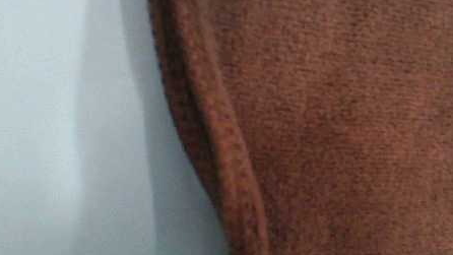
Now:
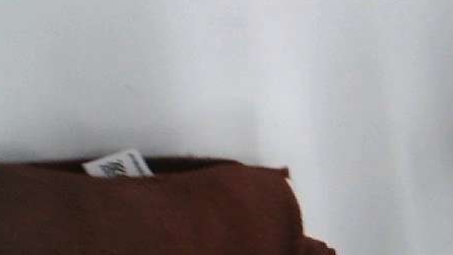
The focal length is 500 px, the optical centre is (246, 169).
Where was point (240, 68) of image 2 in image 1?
out of view
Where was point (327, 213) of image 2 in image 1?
out of view
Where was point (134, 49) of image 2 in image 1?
out of view
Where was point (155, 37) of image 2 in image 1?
out of view
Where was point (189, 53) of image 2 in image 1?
out of view
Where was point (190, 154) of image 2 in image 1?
out of view
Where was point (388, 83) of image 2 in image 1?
out of view
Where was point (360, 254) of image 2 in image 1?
out of view
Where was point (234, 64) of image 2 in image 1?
out of view
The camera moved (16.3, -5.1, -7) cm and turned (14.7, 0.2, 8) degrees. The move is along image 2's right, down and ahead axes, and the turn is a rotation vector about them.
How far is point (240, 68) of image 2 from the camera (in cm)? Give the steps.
Same point in image 1: out of view, so can't triangulate
Estimated depth ≈ 27.9 cm
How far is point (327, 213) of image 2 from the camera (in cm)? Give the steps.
Same point in image 1: out of view, so can't triangulate
Estimated depth ≈ 29.0 cm
